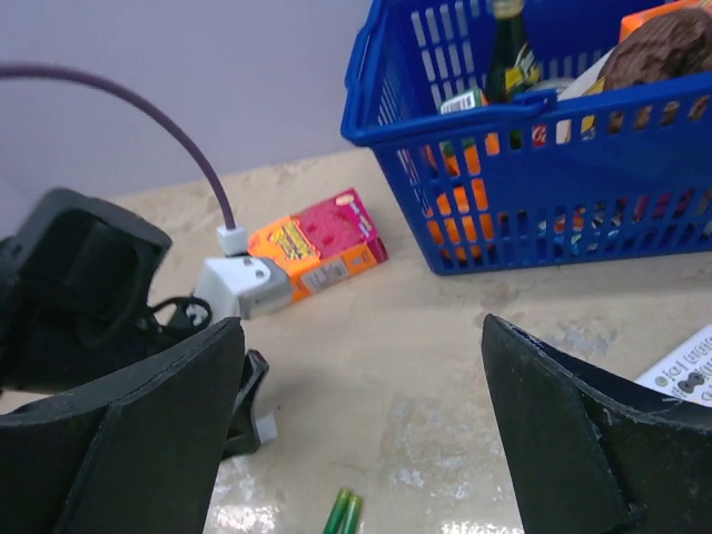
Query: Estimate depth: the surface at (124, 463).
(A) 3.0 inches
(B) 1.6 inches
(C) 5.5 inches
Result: A
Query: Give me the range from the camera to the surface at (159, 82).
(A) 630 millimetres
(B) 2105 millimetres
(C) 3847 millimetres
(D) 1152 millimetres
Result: A
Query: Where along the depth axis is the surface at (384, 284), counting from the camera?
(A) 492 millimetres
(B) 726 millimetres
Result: A
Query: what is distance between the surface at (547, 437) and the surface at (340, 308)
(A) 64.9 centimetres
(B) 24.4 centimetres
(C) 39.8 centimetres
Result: C
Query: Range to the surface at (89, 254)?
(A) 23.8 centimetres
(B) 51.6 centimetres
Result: A
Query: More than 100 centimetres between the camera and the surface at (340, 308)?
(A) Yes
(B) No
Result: B
